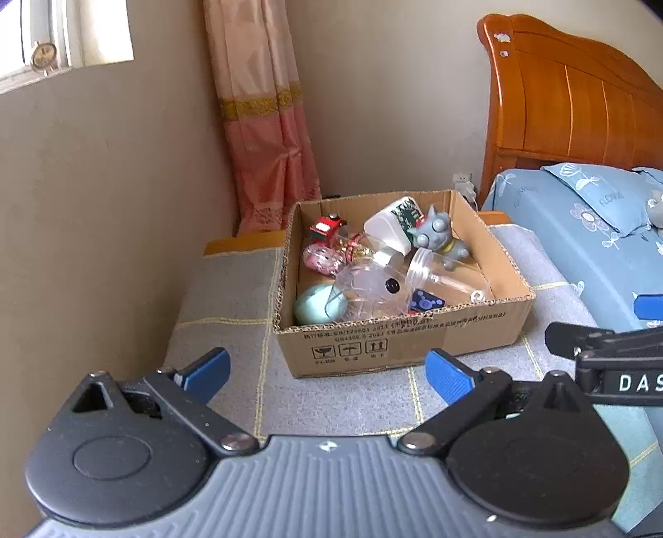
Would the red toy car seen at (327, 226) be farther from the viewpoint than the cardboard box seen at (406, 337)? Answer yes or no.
yes
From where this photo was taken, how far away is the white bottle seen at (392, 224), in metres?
Somewhere near 0.374 metres.
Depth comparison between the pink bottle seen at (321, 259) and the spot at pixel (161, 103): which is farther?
The more distant is the spot at pixel (161, 103).
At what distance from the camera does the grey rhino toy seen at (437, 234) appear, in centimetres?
Maybe 35.5 centimetres.
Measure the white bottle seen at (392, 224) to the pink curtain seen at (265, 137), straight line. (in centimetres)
It comes to 54.1 centimetres.
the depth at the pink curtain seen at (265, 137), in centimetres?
That's 74.7 centimetres.
